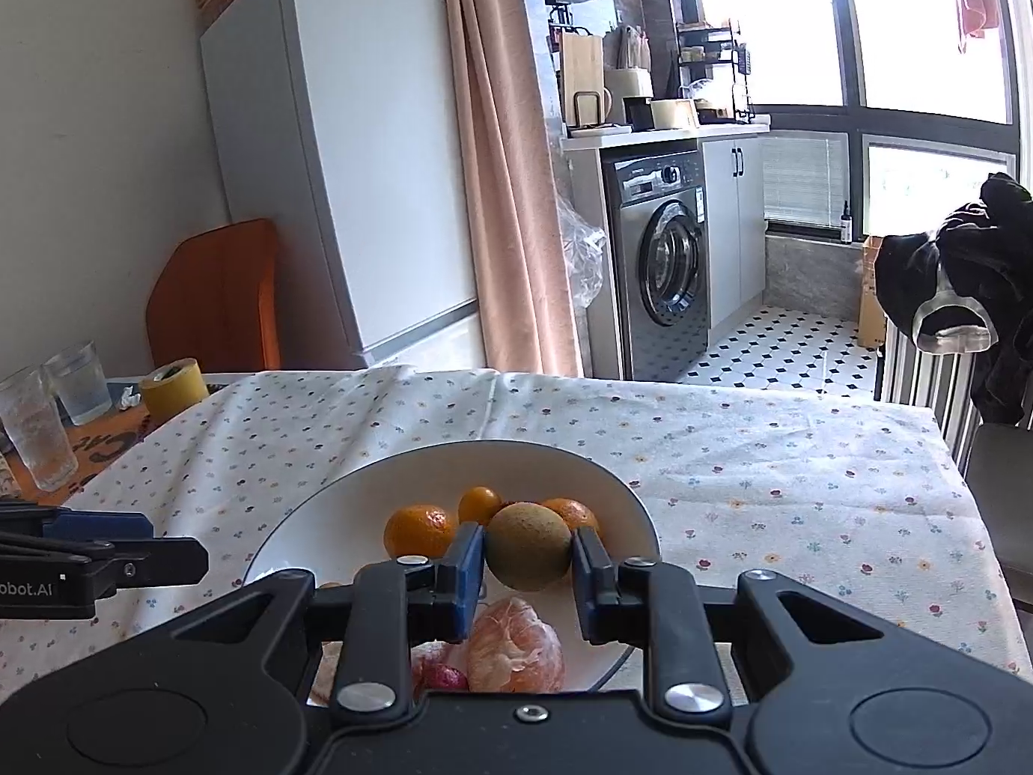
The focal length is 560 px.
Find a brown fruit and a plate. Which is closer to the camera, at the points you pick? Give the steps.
Brown fruit: pixel (528, 545), depth ≈ 12.3 cm
Plate: pixel (306, 507), depth ≈ 30.1 cm
Comparison: 12.3 < 30.1
Closer to the camera: brown fruit
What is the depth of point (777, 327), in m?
2.35
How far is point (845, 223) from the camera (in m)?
2.19
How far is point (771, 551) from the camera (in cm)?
27.1
